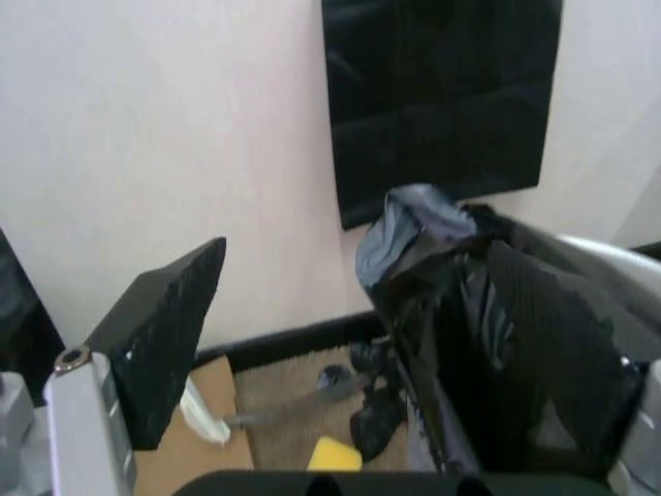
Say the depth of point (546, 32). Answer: 42.6 centimeters
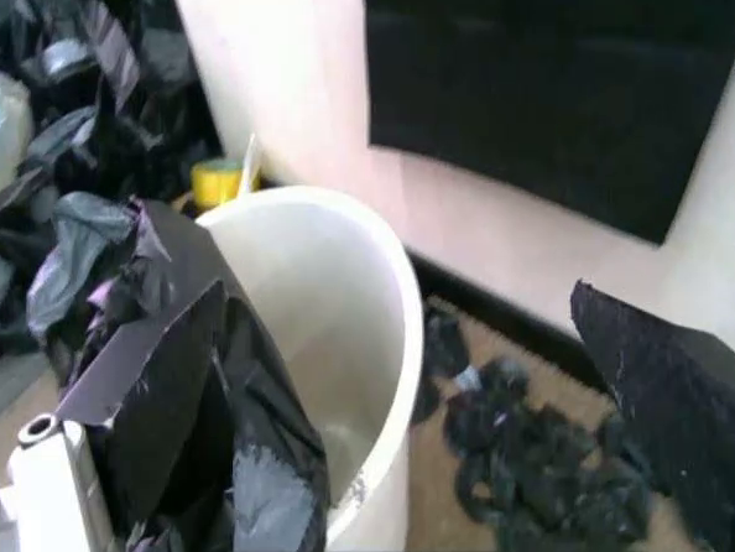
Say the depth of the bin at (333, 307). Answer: 40.0 centimeters
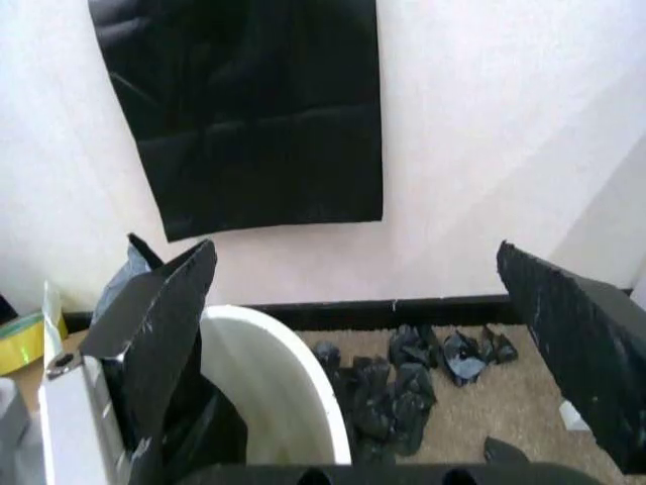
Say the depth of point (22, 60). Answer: 40.6 centimeters
